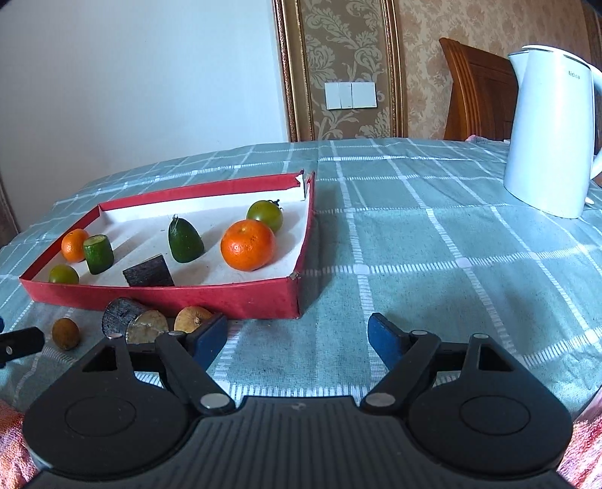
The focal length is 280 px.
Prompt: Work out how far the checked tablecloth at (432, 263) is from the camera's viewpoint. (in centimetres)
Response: 21.4

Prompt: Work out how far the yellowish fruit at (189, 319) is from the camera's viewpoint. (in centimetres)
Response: 15.7

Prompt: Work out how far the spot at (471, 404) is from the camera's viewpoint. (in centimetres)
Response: 4.9

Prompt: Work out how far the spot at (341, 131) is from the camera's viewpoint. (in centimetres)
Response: 84.3

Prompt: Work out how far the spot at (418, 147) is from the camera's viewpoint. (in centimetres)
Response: 52.5

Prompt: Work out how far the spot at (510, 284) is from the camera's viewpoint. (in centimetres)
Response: 17.8

